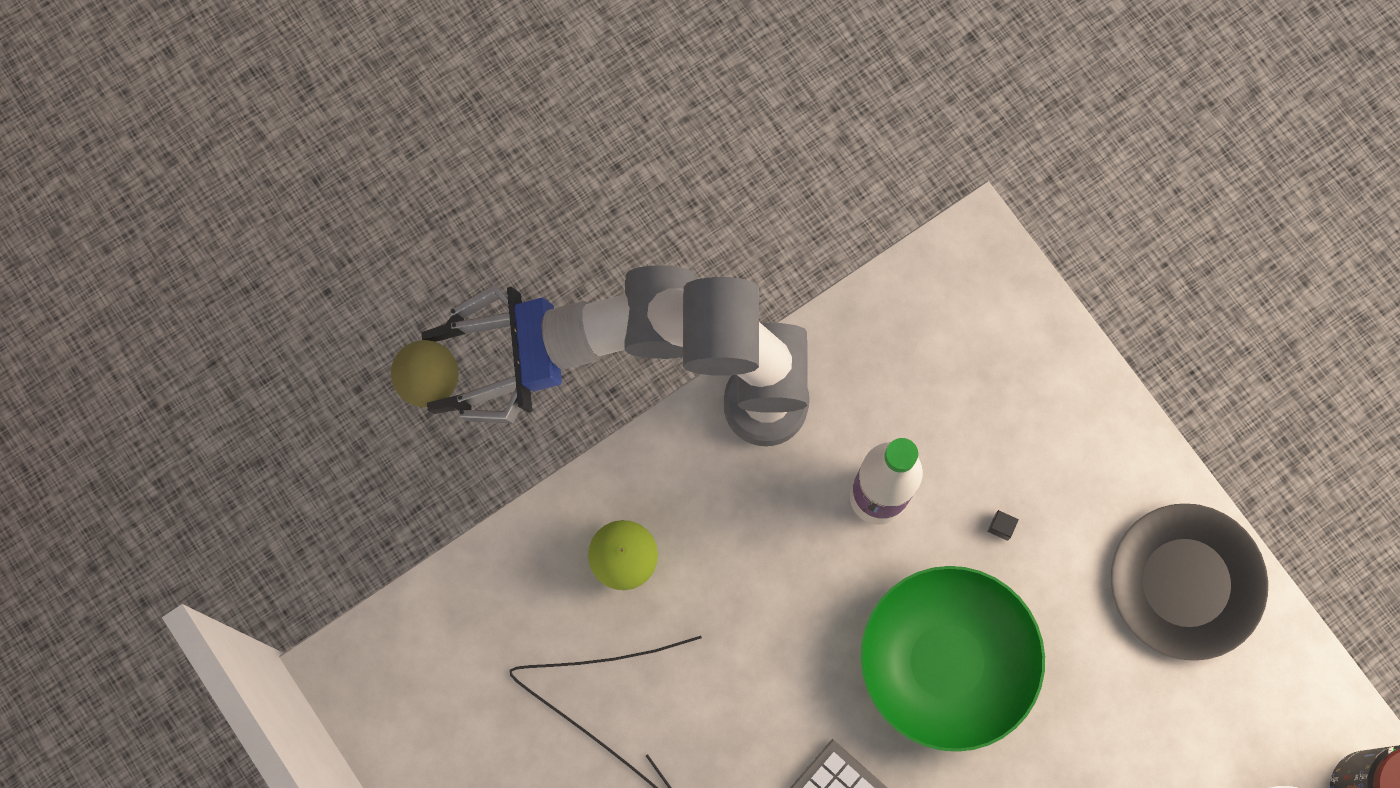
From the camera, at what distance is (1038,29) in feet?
10.129

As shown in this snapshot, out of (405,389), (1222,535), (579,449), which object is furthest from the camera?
(579,449)

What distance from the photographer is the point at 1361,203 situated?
3027mm

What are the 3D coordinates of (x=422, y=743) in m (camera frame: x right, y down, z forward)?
(-0.282, 0.356, 1.993)

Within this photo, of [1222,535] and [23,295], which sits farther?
[23,295]

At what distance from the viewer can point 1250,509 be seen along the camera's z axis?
291.8 cm

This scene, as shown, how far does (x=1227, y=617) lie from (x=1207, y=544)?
7.8cm

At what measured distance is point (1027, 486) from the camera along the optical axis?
81.03 inches

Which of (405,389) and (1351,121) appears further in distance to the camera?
(1351,121)

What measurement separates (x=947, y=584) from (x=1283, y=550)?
1083 mm

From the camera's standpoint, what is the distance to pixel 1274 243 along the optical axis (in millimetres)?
3011

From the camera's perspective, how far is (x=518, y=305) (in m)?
1.909

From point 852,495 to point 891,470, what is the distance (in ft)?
0.595

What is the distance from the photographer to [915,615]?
6.621ft

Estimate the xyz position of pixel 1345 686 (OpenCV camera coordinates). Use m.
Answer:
(0.664, 0.301, 2.014)

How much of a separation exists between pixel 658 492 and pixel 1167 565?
53.5 cm

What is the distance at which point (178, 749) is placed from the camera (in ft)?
9.269
